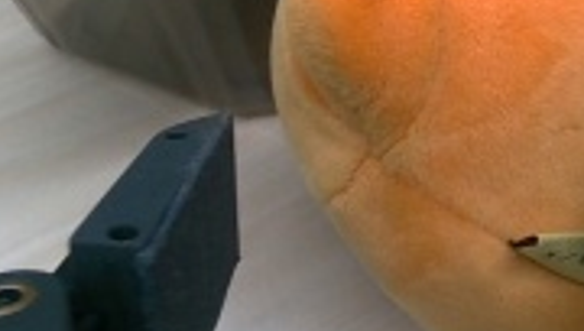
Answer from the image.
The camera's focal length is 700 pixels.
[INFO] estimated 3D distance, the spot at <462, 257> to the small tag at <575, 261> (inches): 1.0
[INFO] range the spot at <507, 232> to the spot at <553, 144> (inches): 1.0
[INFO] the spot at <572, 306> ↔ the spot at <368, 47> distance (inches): 2.0
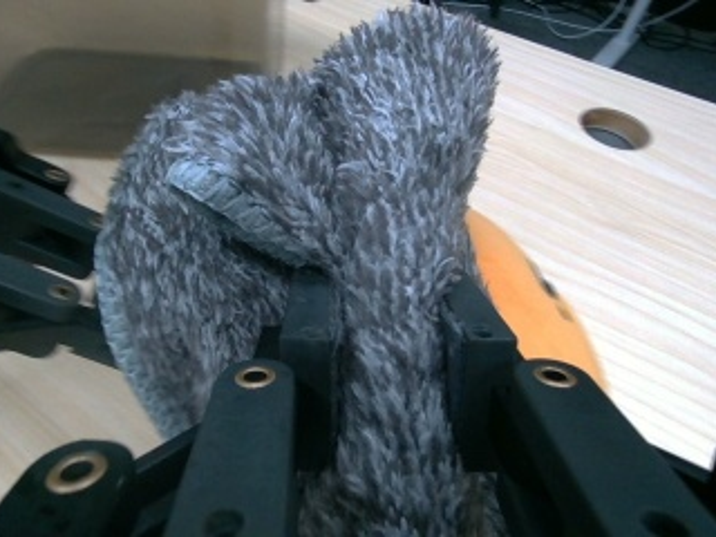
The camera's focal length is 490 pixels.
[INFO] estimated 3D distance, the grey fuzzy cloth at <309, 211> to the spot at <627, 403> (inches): 8.0
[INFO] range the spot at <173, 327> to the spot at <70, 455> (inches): 1.4
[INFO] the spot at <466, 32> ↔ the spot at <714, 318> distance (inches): 9.6
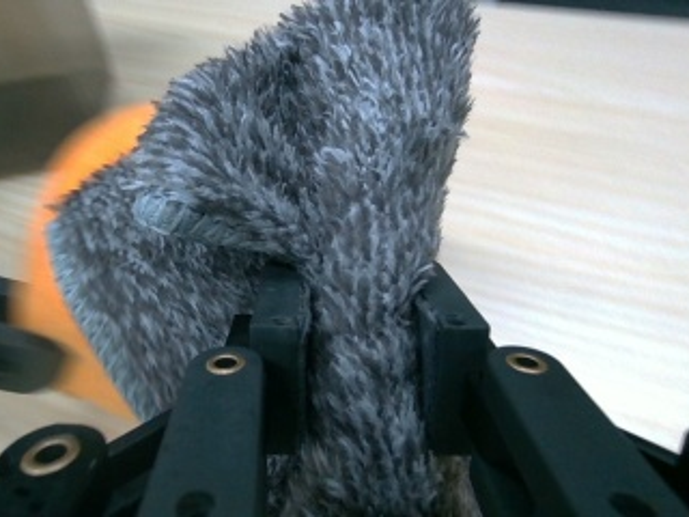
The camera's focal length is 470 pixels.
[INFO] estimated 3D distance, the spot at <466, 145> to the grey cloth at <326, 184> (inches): 9.0
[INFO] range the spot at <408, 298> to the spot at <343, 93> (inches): 1.6
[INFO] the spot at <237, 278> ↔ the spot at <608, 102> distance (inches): 12.3
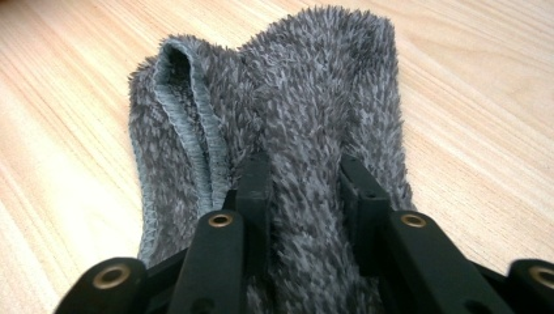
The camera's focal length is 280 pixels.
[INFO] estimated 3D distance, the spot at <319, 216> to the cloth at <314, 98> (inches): 1.7
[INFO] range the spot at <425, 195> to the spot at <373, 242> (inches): 2.2
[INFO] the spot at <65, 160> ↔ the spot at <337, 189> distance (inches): 4.5
